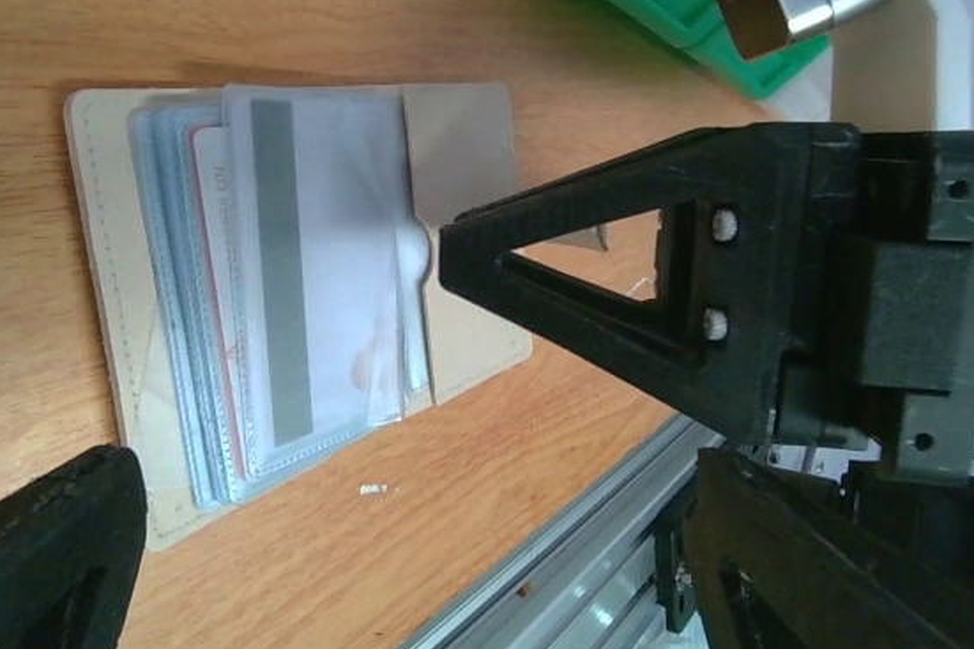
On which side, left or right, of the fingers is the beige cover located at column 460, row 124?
Right

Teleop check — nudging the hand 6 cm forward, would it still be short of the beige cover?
Yep

